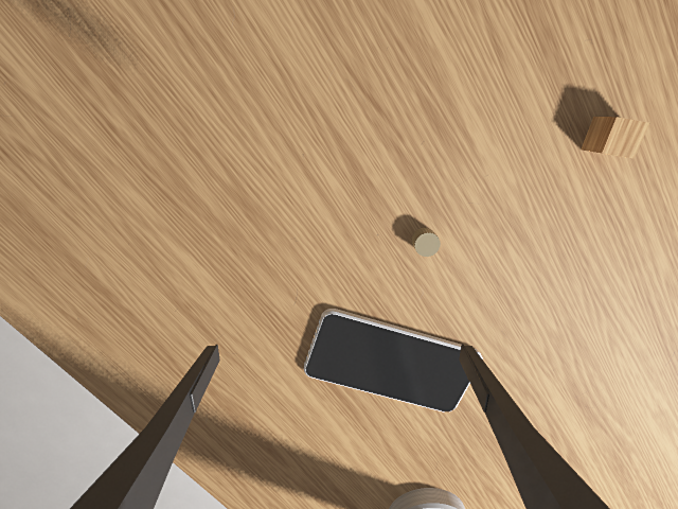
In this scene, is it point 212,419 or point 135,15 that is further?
point 212,419

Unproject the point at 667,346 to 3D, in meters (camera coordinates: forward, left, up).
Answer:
(0.339, -0.306, -0.085)

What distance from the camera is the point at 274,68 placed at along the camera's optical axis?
25.5cm

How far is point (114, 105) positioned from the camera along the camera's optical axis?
264 mm

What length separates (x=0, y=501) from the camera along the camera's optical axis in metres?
1.365

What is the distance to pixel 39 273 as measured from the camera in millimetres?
313

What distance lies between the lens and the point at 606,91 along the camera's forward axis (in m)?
0.261

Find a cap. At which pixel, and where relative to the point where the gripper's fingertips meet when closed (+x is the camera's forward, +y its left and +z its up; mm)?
[425, 242], offset (127, -68, 52)

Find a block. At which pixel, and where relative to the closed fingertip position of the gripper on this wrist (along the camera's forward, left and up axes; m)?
[614, 136], offset (0.088, -0.188, 0.123)

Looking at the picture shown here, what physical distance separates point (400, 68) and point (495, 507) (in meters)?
0.472

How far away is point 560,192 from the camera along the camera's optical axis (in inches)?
11.30

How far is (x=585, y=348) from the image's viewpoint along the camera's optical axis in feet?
1.116

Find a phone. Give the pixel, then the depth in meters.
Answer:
(387, 361), 0.336 meters

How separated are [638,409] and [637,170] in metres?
0.248

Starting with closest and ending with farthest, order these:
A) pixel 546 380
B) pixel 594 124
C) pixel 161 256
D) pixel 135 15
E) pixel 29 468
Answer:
1. pixel 135 15
2. pixel 594 124
3. pixel 161 256
4. pixel 546 380
5. pixel 29 468

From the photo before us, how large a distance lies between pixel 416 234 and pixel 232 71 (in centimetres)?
18.1

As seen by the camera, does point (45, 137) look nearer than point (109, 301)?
Yes

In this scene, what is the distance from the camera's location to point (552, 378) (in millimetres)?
353

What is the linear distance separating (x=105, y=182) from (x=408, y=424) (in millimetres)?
354

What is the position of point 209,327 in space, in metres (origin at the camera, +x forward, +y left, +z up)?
(0.332, 0.118, -0.066)
